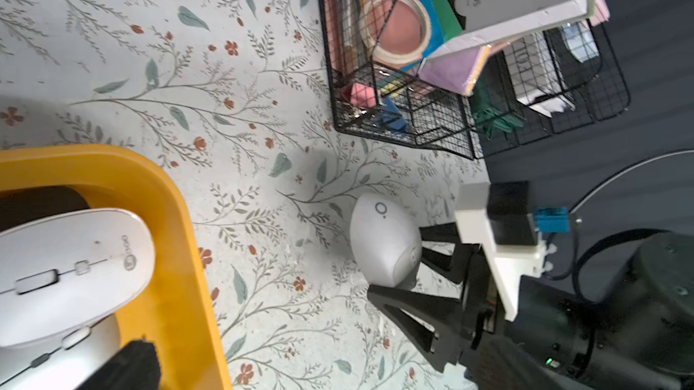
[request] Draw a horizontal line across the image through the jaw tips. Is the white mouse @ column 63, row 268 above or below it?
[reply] above
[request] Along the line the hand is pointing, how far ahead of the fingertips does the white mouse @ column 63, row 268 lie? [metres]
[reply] 0.074
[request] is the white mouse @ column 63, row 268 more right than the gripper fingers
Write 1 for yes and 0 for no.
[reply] 0
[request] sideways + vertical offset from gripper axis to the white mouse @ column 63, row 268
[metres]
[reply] 0.128 to the left, 0.039 down
